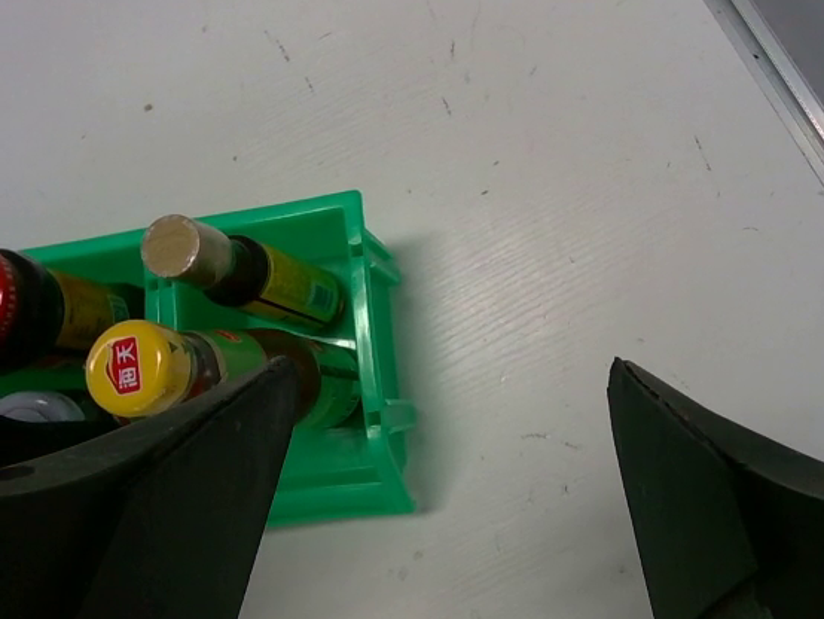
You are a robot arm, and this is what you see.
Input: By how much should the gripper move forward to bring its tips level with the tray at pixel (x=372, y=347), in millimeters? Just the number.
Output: 93
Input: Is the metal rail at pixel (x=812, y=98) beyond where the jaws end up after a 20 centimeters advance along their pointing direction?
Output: yes
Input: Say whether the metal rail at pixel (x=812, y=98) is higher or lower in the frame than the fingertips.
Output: higher
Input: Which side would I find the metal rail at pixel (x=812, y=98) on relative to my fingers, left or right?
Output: right
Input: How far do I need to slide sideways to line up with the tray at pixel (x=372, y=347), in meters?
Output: left: 0.048
